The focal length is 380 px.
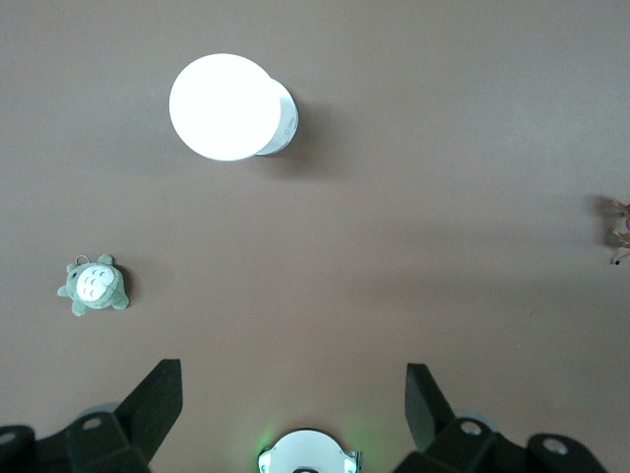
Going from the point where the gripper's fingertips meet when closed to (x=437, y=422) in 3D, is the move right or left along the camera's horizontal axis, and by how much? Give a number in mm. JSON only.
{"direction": "right", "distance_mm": 46}

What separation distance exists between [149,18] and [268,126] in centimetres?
36.1

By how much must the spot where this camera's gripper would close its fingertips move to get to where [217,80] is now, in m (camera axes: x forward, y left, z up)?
(0.233, 0.095, 0.230)

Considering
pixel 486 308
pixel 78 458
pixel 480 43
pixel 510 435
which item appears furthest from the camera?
pixel 510 435

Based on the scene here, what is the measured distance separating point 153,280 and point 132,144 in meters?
0.24

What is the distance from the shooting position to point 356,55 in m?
0.60

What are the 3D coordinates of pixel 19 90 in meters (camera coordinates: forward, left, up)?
(0.618, 0.488, 0.246)

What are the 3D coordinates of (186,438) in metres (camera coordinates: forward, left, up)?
(0.739, 0.257, -0.385)

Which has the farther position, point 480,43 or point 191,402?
point 191,402

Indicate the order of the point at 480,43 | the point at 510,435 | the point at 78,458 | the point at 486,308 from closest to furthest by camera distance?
the point at 78,458 < the point at 480,43 < the point at 486,308 < the point at 510,435

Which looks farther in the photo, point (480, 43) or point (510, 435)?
point (510, 435)

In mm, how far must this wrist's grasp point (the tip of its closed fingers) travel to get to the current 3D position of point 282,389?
593

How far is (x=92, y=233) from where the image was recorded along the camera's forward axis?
2.174ft

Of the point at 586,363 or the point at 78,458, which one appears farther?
the point at 586,363

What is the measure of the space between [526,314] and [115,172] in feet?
2.48

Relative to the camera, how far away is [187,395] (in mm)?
721

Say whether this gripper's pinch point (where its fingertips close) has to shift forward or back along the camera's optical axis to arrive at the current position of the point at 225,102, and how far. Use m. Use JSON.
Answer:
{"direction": "forward", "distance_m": 0.236}

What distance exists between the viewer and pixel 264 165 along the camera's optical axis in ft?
2.08

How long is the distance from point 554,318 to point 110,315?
801mm

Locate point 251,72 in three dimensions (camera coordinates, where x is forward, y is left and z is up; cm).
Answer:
(40.0, 7.0, 17.7)

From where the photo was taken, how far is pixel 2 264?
0.68 meters

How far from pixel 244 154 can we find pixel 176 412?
1.009ft

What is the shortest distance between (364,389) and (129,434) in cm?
65.2

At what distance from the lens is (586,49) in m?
0.59

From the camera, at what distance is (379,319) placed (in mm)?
681

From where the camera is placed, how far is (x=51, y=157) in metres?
0.64

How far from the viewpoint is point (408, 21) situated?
1.926 feet
